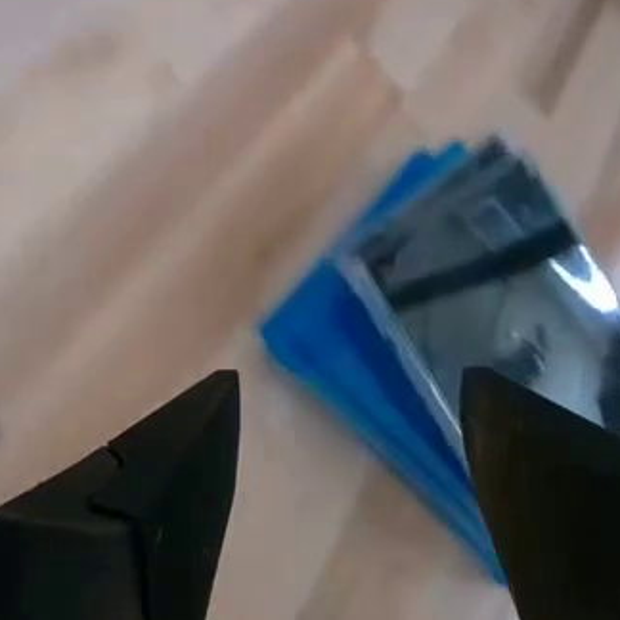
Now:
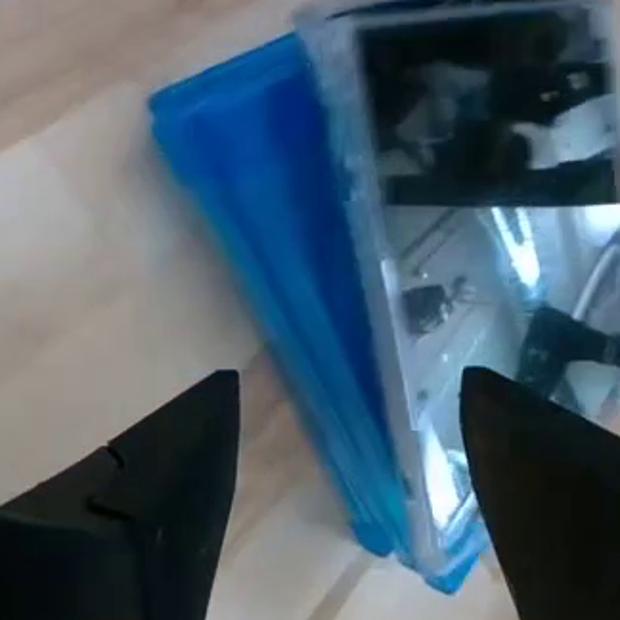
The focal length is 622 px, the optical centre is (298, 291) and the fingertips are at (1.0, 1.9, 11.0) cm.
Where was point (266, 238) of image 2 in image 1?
[352, 389]
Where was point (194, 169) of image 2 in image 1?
[297, 361]
